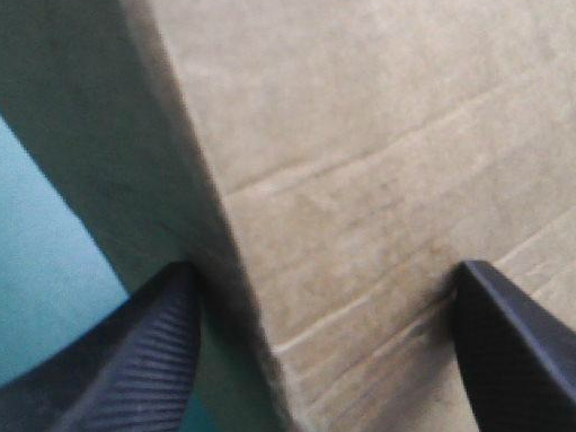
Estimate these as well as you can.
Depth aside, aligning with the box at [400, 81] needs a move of 1.1 centimetres to the right and 4.9 centimetres up.
